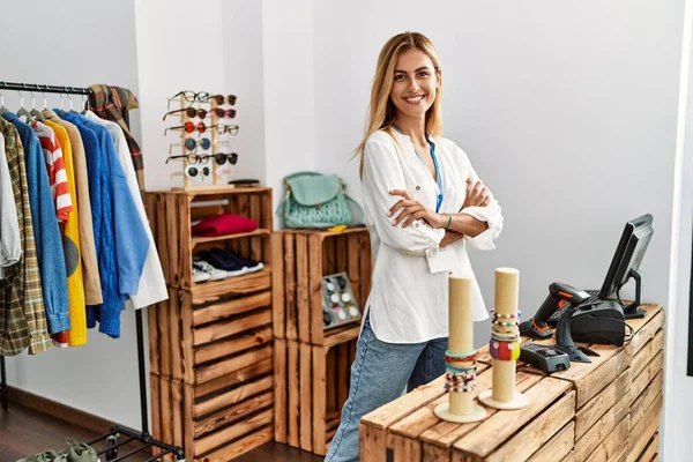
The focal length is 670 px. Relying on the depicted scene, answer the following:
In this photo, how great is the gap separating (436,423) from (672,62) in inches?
69.4

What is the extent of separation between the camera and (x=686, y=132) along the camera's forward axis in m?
2.60

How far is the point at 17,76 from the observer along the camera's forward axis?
354 cm

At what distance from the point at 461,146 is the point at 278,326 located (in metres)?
1.19

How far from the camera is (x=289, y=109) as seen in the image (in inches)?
131

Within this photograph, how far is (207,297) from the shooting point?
2.90 metres

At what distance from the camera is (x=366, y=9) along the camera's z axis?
3.20 m

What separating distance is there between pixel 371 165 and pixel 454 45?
3.54ft

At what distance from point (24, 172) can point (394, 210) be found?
1.30 meters

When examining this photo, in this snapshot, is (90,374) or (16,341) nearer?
(16,341)

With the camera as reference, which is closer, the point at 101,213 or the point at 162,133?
the point at 101,213

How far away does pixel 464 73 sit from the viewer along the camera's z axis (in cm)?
294

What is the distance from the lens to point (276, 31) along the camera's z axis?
10.5 feet

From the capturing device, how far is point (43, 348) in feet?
7.73

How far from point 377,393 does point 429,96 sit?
38.7 inches

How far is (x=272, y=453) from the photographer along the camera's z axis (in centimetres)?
314

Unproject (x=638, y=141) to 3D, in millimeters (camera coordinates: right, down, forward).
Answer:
(1109, -340, 2559)

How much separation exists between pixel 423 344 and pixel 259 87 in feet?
5.29

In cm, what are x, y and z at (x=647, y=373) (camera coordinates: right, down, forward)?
(107, 51, 240)

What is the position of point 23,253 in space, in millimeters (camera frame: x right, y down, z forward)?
(-1120, 78, 2334)

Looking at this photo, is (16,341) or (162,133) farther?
(162,133)
